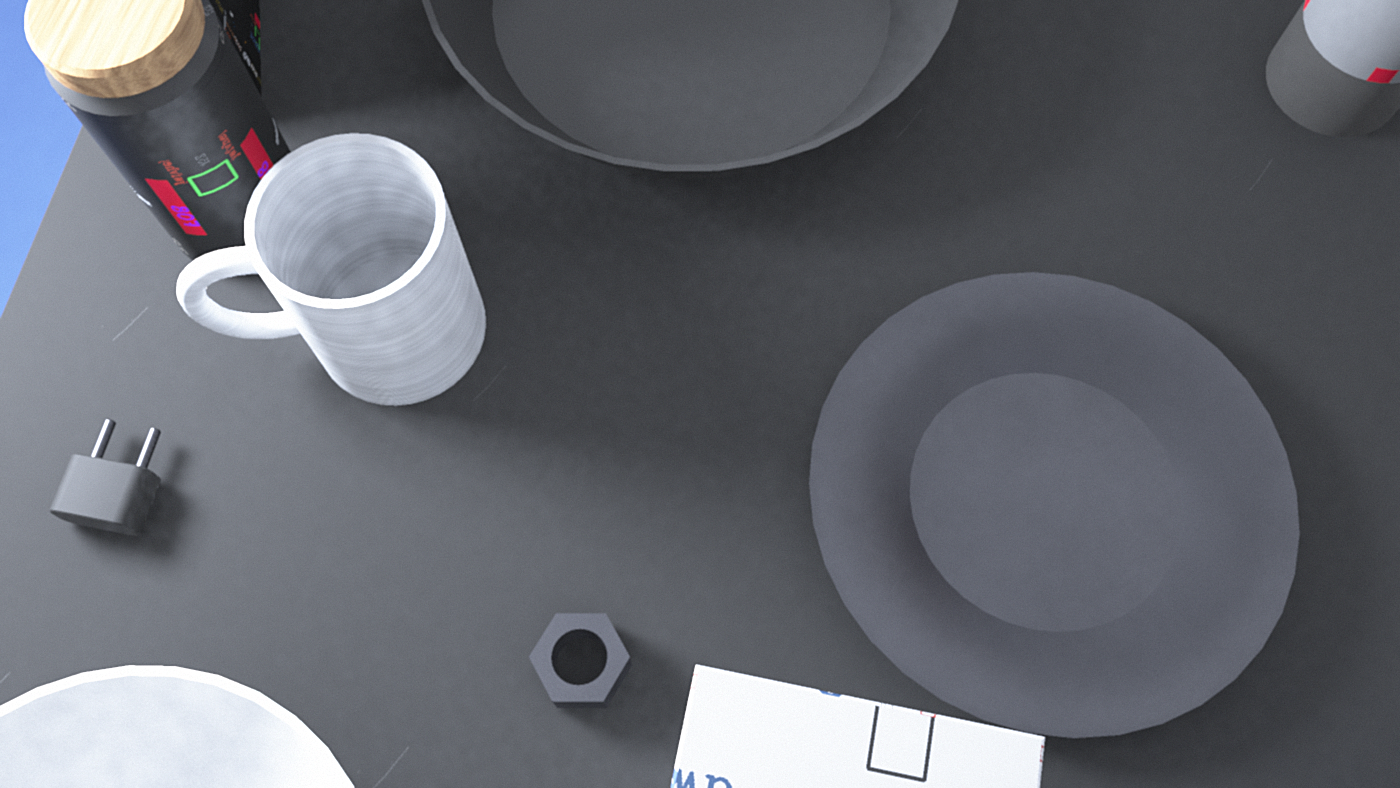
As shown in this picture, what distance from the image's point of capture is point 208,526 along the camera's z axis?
0.504 m

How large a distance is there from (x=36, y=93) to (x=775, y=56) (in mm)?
1123

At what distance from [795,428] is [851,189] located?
4.55 inches

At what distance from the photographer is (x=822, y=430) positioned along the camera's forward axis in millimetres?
502

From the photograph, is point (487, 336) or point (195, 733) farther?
point (487, 336)

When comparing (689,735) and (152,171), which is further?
(152,171)

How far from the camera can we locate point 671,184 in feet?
1.846

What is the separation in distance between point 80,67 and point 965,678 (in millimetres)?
371

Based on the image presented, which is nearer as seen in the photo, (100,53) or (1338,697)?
(100,53)

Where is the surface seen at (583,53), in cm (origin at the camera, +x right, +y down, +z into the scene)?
(-5.3, -15.6, 58.5)

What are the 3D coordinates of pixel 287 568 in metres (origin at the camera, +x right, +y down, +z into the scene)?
(-0.161, 0.068, 0.498)

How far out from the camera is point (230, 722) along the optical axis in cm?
44.5

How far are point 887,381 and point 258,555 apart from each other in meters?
0.258

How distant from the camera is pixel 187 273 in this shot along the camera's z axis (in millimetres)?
463

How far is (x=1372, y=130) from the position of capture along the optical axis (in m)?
0.570

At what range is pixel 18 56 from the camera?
1.411m

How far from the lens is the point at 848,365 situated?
1.683ft
